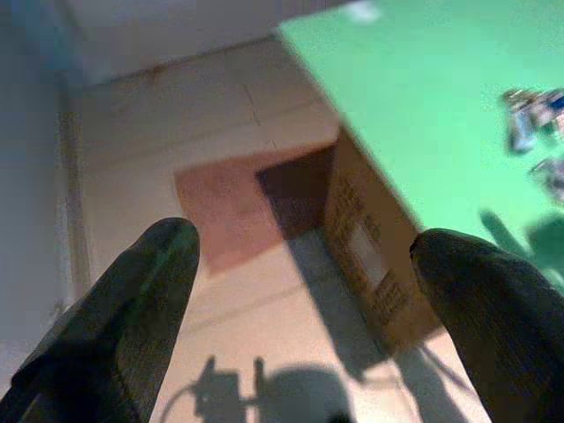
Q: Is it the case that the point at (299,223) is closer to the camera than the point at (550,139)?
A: no
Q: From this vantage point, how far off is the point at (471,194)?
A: From the lens, the point at (471,194) is about 33.6 cm away.
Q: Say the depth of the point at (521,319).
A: In camera coordinates, the point at (521,319) has a depth of 6.1 cm.
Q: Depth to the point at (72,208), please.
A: The camera sees the point at (72,208) at a depth of 87.0 cm.
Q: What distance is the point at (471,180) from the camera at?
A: Measured from the camera, the point at (471,180) is 34.4 cm away.
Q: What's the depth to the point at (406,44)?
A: As far as I can tell, the point at (406,44) is 45.9 cm from the camera.
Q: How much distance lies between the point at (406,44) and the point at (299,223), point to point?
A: The distance of the point at (406,44) from the point at (299,223) is about 52.1 cm.
